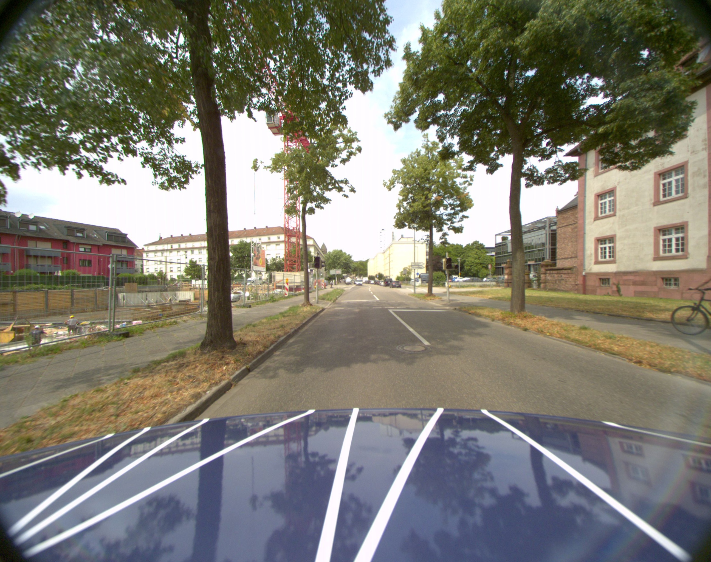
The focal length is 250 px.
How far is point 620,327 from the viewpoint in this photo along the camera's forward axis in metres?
7.28

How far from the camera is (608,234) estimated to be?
17.9m

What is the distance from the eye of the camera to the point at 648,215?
1547 centimetres

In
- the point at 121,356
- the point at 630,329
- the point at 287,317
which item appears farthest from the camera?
the point at 287,317

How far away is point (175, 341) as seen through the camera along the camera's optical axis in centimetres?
631

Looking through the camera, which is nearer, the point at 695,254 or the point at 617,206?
the point at 695,254

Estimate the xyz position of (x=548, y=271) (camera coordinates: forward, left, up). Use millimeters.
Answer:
(23446, -18001, 1149)

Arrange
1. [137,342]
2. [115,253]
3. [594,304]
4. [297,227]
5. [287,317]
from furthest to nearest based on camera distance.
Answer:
[115,253], [297,227], [594,304], [287,317], [137,342]

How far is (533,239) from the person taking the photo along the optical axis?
70291 millimetres

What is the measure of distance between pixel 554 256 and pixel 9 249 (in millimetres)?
109943

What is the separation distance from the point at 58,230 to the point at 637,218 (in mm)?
79084

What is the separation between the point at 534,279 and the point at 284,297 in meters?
27.1

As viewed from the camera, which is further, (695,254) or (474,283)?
(474,283)

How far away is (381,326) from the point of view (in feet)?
28.4

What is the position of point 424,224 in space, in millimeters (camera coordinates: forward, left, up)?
(19342, -5243, 4624)

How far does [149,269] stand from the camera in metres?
6.96

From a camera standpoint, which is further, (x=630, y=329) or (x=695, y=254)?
(x=695, y=254)

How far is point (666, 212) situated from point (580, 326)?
46.8ft

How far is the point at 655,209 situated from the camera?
15096 mm

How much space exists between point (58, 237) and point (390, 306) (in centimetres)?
6314

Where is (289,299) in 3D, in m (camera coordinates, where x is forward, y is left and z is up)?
(19.95, 5.36, -1.24)

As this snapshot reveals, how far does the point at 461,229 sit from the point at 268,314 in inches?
670

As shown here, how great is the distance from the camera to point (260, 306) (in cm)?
1454
